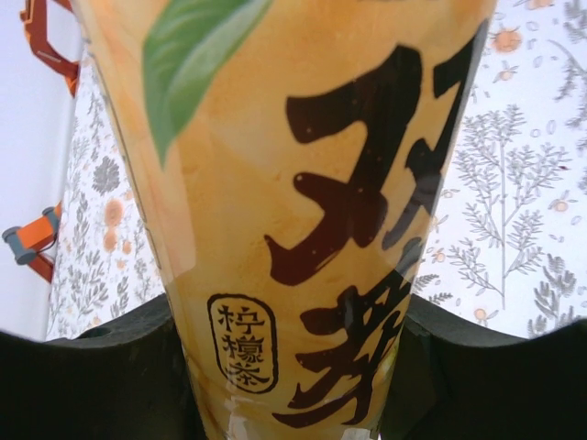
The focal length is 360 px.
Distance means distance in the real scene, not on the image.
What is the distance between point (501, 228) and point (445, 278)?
62 millimetres

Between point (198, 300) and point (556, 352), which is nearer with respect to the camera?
point (556, 352)

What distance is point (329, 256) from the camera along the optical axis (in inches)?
2.31

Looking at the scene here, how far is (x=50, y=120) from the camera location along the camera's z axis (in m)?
0.592

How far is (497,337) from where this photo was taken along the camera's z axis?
70 millimetres

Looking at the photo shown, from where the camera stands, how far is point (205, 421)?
9.3 centimetres

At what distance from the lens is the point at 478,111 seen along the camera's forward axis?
31.2 cm

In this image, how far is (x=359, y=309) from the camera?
6.7 cm

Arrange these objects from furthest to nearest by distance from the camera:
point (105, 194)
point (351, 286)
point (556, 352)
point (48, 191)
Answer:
1. point (48, 191)
2. point (105, 194)
3. point (351, 286)
4. point (556, 352)

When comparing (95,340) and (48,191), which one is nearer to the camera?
(95,340)

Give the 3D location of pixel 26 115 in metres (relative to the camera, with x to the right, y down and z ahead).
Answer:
(-0.416, -0.167, 0.561)

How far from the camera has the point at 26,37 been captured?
547mm

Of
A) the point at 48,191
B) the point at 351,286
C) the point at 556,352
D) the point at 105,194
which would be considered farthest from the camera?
the point at 48,191

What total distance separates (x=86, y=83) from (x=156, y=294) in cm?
36.4

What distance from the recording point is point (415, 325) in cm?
8.1

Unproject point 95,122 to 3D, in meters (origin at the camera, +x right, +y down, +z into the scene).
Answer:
(-0.303, -0.153, 0.556)

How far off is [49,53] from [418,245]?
0.712m

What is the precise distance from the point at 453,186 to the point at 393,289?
282 mm

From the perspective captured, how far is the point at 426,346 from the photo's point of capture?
0.073 m

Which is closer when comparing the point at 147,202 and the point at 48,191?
the point at 147,202

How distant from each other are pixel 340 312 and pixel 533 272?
29.2 cm

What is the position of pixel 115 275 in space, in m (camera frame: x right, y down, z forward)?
(-0.254, 0.079, 0.519)

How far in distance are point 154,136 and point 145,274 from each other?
0.482 meters
